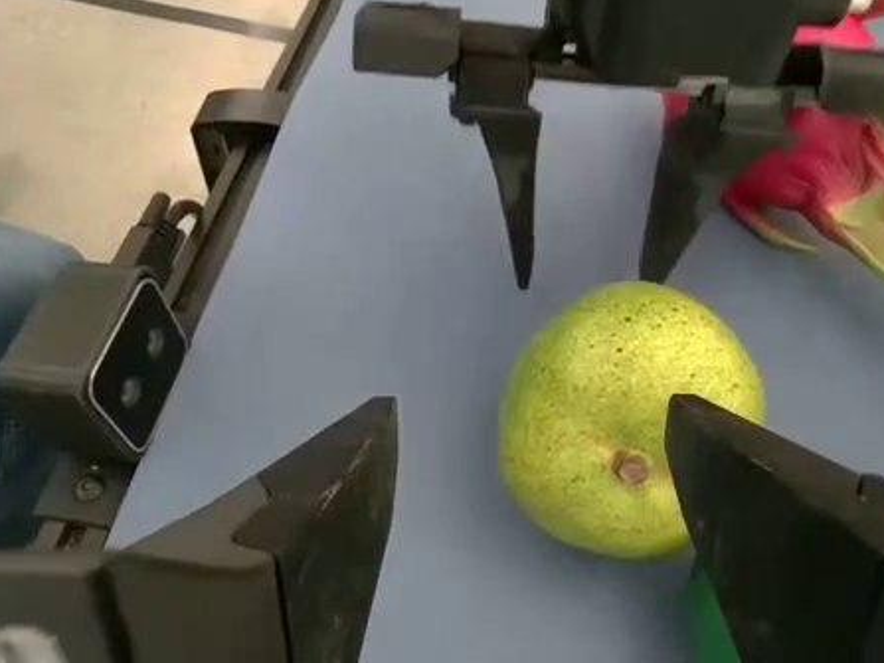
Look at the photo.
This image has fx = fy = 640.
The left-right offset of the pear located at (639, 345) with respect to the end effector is 0.035 meters right.
